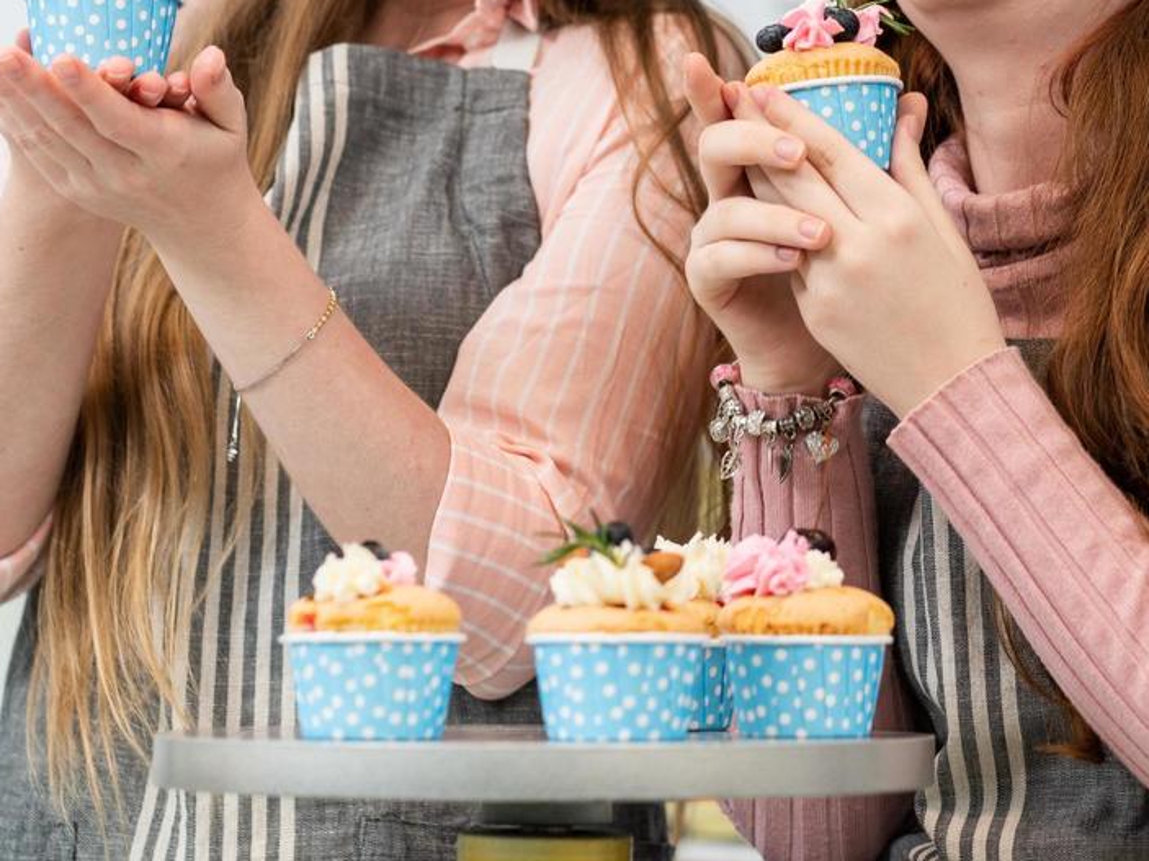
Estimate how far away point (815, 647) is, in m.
1.37
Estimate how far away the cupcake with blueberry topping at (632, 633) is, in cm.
131.4
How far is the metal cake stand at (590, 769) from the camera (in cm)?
113.6
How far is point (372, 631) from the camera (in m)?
1.32
